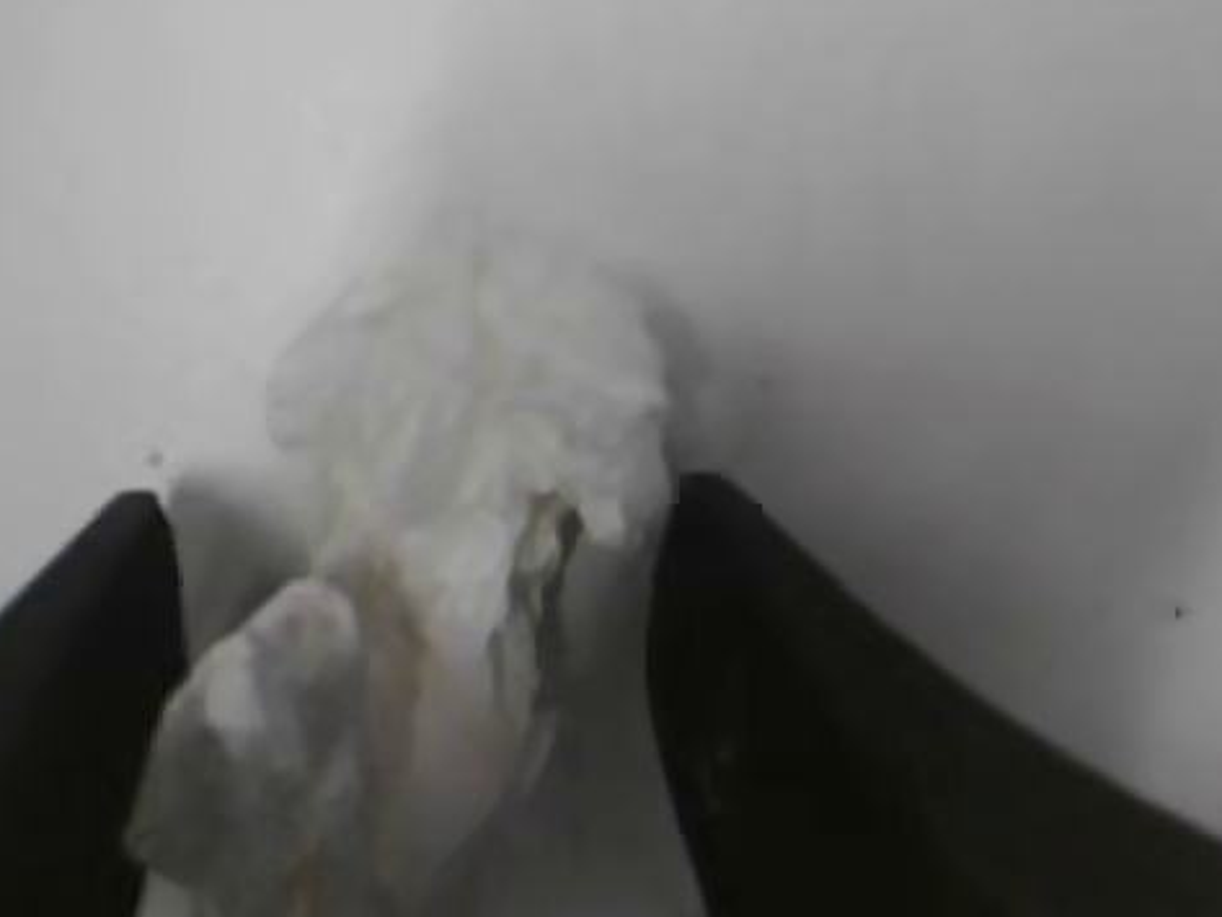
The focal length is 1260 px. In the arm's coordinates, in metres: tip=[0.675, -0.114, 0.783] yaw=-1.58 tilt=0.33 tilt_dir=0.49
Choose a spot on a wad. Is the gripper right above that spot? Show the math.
Wad: at (468, 409)
Spot straight below the gripper: (424, 598)
Offset right in the picture ≈ 0.005 m
Offset up in the picture ≈ 0.020 m
Picture right, in the arm's axes = (cos(yaw), sin(yaw)) = (cos(-1.58), sin(-1.58)) = (-0.009, -1.000)
Picture up, in the arm's axes = (-sin(yaw), cos(yaw)) = (1.000, -0.009)
Move = offset right × picture right + offset up × picture up = 0.005 × (-0.009, -1.000) + 0.020 × (1.000, -0.009) = (0.020, -0.005) m
Goal = tip + move = (0.675, -0.114) + (0.020, -0.005) = (0.695, -0.119) m
Distance to move = √(0.020² + (-0.005)²) = 0.021 m
Lined up (within 0.02 m)? 0.021 ≥ 0.02, so no
